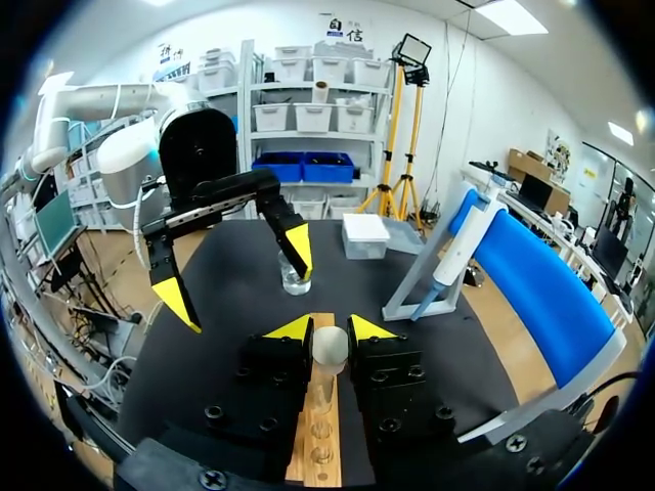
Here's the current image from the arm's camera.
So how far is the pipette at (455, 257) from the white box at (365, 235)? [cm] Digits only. 30.8
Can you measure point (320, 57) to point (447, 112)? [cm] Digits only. 156.5
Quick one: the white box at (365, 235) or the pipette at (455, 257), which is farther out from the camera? white box
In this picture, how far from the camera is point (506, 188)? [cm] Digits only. 149.3
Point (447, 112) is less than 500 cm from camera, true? yes
